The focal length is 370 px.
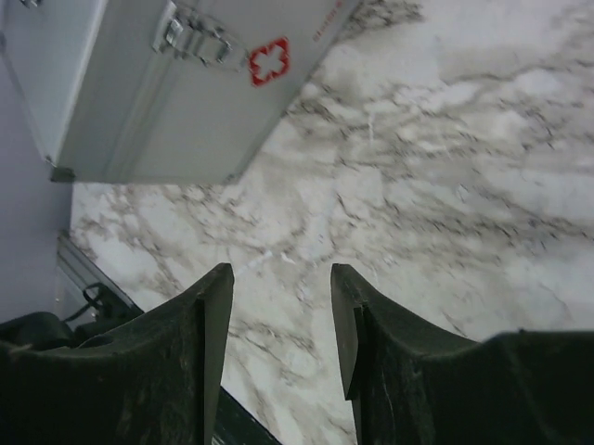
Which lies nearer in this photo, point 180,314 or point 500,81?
point 180,314

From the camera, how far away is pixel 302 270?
1.034 feet

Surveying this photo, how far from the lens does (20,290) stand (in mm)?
664

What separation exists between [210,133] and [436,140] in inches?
6.59

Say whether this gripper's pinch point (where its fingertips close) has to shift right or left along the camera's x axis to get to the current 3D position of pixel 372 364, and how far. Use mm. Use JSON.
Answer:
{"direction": "right", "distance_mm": 22}

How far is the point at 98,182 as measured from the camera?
0.255 meters

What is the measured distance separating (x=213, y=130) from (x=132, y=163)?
0.066m

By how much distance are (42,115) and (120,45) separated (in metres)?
0.090

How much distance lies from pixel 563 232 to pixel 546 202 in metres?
0.018

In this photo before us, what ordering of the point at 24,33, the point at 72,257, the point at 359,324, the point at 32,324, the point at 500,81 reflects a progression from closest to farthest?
the point at 359,324
the point at 500,81
the point at 24,33
the point at 32,324
the point at 72,257

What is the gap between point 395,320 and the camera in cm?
8.6

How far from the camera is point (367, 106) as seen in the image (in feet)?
0.871

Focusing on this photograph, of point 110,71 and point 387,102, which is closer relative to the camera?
point 110,71

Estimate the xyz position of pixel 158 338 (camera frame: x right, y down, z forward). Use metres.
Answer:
(-0.029, 0.023, 0.074)

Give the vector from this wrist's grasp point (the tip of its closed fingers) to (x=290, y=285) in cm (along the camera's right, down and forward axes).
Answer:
(-0.1, 3.6, 17.7)

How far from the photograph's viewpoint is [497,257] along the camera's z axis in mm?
219

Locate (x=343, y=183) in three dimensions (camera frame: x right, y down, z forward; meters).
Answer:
(0.035, -0.032, 0.283)

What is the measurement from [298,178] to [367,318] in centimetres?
23.1

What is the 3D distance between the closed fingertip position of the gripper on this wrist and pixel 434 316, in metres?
0.145

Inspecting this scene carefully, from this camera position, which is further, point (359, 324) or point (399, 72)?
point (399, 72)

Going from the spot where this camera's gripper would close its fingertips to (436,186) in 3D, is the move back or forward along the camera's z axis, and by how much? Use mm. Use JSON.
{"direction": "forward", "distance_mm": 89}

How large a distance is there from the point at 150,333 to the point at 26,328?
45.8 cm

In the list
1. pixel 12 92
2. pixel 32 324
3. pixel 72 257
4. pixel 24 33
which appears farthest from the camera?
pixel 72 257

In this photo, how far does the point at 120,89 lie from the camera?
0.691ft

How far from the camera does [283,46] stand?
0.848 feet

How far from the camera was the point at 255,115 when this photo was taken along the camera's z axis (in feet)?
0.983

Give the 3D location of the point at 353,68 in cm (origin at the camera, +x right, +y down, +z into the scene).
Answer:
(4.0, -11.6, 27.0)
